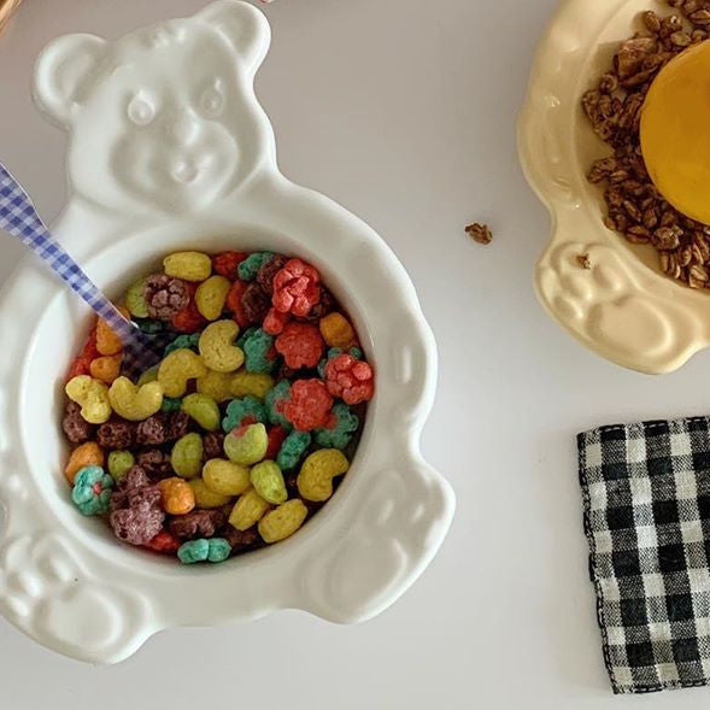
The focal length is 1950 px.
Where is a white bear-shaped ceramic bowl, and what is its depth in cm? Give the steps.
Position in the image: (123, 221)
Endpoints: (164, 23), (211, 622)
Size in the image = sqrt((211 - 164)**2 + (622 - 23)**2) = 601 px
Physical size ~ 19.3 cm
Depth = focal length * physical size / size in the image = 1950 * 19.3 / 601 = 62.6 cm
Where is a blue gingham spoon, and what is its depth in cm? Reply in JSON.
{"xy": [6, 204], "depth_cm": 62.6}
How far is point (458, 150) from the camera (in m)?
0.696
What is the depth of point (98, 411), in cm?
64.4
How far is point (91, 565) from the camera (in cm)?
62.0
